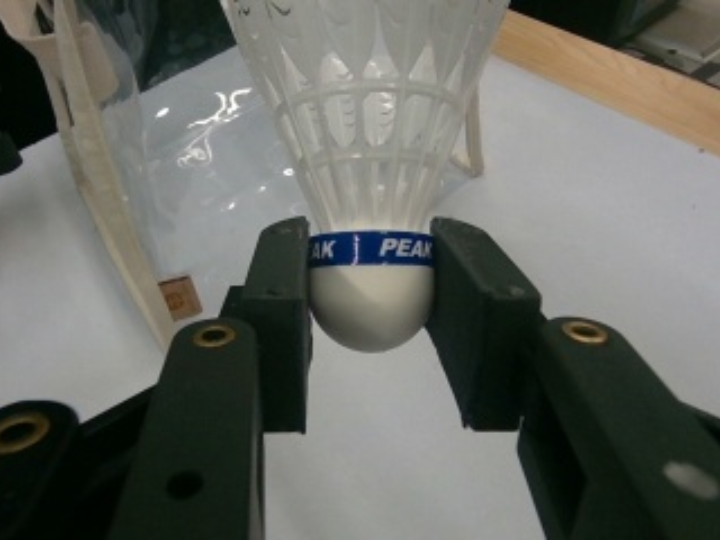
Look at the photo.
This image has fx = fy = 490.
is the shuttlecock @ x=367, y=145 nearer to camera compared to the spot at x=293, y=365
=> no
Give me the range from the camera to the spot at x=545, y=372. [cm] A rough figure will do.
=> 7 cm
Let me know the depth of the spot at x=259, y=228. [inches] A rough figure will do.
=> 14 in
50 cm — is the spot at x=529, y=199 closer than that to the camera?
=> yes
